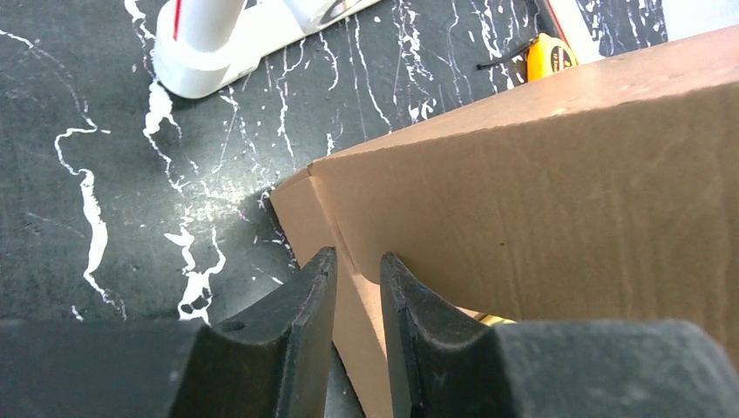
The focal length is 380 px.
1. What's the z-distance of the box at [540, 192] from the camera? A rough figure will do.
Estimated at 9 centimeters.
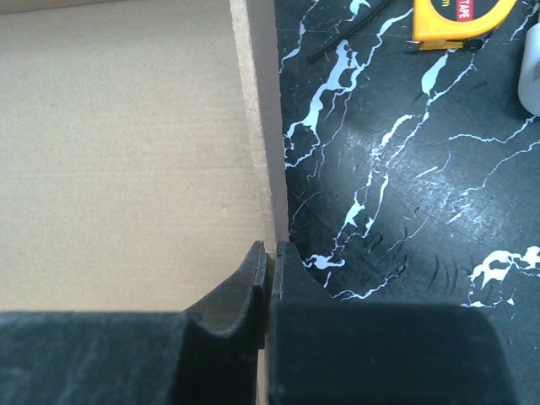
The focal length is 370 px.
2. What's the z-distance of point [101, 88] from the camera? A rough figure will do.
Estimated at 19 centimeters.
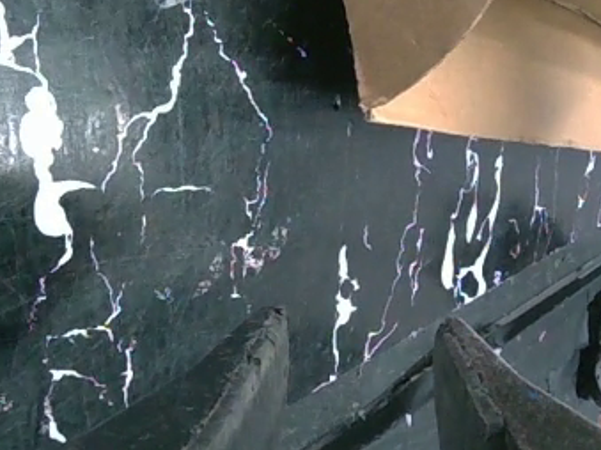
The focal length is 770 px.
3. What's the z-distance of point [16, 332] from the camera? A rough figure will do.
Estimated at 15 centimeters.
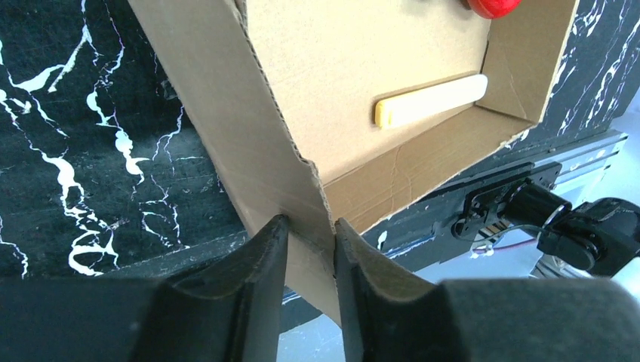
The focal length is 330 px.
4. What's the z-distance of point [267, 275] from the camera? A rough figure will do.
Estimated at 9 centimeters.
